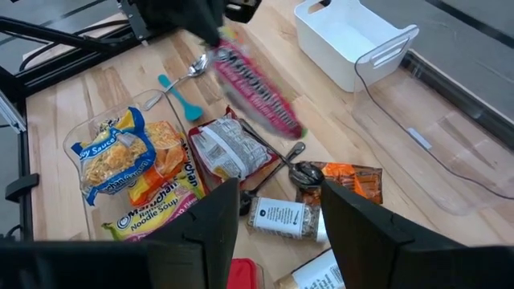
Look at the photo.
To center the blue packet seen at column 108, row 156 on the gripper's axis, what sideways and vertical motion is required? 212 millimeters left, 81 millimeters down
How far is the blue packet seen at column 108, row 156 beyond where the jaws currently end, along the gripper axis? Roughly 227 millimeters
